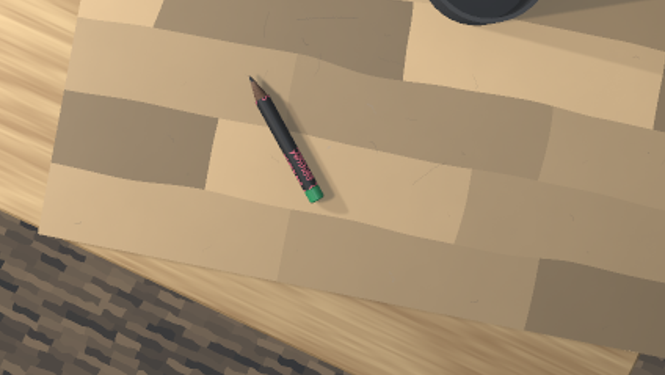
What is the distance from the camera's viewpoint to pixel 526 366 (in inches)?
45.18

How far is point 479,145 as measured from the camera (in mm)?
1132

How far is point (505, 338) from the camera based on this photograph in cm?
114.6

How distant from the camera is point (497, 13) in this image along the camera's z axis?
1120mm

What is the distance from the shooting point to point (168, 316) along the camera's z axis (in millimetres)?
2071
